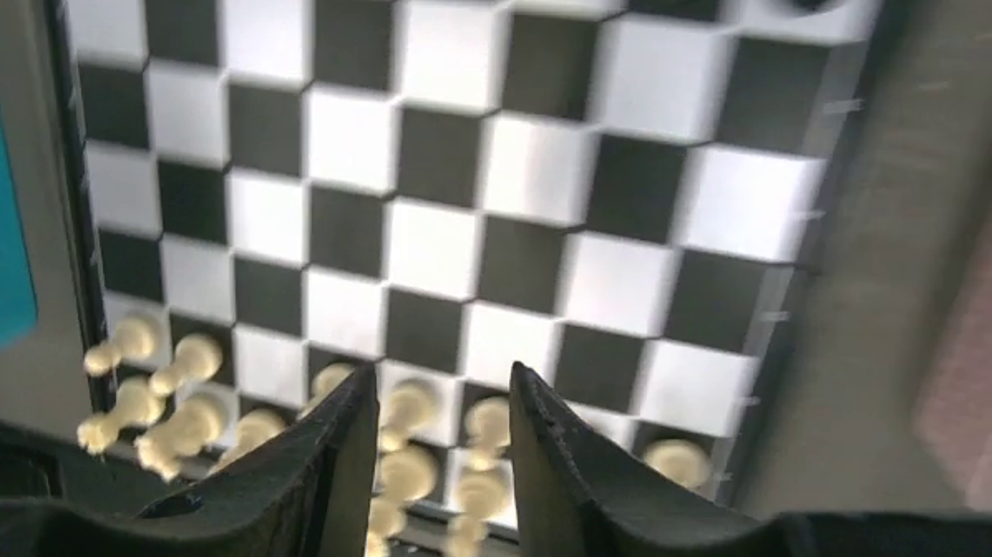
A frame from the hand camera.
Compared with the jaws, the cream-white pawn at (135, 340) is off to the left.
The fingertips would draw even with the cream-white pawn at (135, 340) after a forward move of 95 mm.
